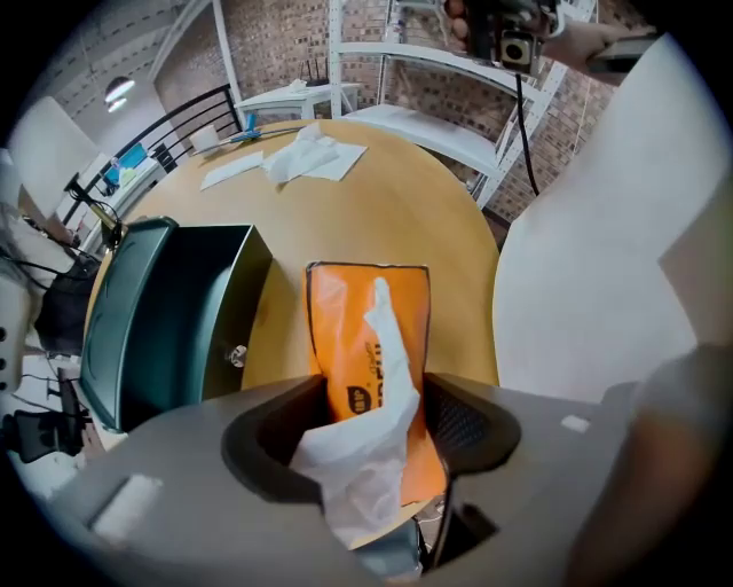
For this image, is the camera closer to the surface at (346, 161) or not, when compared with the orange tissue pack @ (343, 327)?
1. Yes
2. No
2. No
